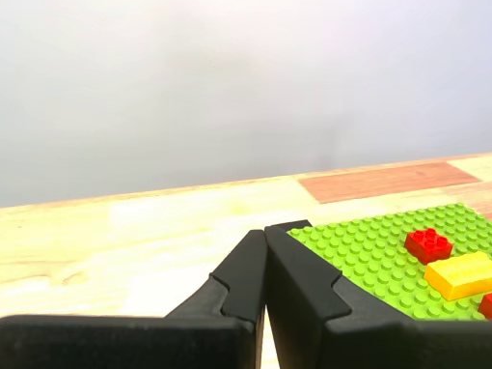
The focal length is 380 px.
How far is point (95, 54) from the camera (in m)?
0.89
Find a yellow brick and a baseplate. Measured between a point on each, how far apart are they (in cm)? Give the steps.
Yellow brick: pixel (463, 276), depth ≈ 33.9 cm
Baseplate: pixel (364, 247), depth ≈ 40.7 cm
Difference across the image ≈ 6.7 cm
Depth difference = 40.7 − 33.9 = 6.8 cm
Straight-line distance = √(difference across the image² + depth difference²) = √(6.7² + 6.8²) = 9.5 cm
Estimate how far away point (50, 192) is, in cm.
99.7
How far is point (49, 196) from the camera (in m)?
1.00
